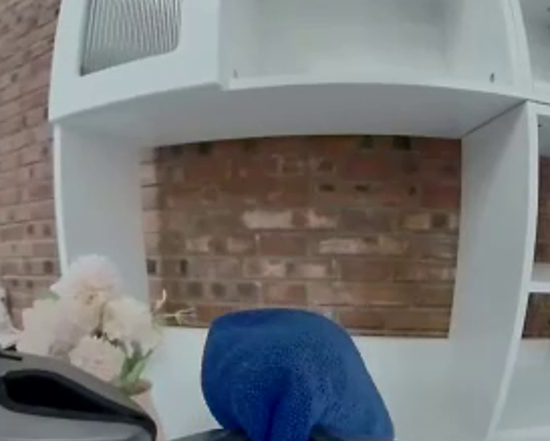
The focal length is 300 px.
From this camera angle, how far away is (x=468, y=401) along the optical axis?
0.426m

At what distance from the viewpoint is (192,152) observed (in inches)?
29.02

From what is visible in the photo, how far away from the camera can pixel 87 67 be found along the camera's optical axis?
1.388 ft

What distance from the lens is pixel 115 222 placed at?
23.06 inches

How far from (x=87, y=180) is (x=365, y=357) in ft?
2.156

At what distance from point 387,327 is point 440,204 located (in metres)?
0.313

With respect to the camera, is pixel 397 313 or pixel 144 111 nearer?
pixel 144 111

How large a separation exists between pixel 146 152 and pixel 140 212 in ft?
0.589

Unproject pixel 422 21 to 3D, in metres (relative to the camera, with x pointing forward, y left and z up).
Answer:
(0.578, -0.305, 0.438)

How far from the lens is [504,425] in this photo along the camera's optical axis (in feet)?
1.157

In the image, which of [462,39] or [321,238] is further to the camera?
[321,238]

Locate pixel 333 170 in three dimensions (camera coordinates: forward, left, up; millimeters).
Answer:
(686, -131, 115)

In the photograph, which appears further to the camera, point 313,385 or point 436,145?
point 436,145

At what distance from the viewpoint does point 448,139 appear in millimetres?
644

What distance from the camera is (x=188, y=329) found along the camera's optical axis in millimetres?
667

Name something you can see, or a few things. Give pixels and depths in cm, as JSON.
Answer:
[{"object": "red brick wall", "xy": [305, 222], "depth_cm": 69.7}, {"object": "blue cloth", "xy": [279, 367], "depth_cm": 9.8}]

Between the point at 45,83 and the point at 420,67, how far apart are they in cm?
102.9

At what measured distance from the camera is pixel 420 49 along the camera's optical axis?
1.904 ft
